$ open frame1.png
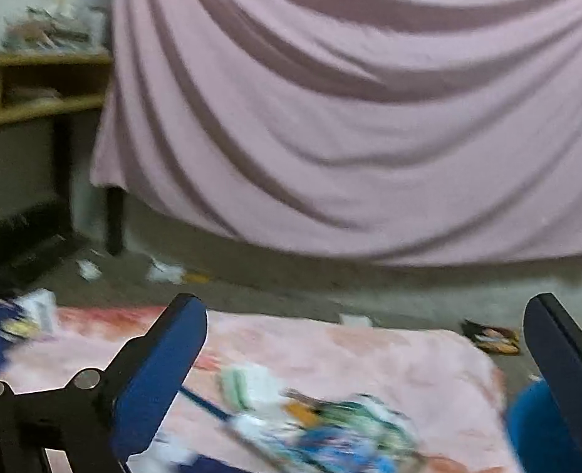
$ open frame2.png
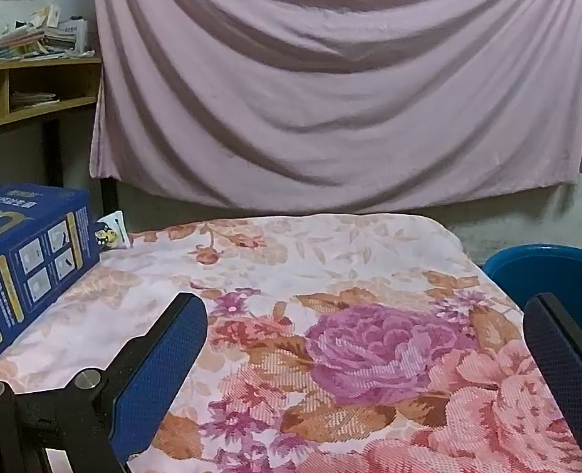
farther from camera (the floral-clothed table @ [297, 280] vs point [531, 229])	point [531, 229]
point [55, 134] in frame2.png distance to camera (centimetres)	131
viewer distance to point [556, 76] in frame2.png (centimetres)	99
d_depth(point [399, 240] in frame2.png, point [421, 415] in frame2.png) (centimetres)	25
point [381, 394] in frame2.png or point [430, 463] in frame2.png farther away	point [381, 394] in frame2.png
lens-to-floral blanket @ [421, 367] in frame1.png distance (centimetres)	32
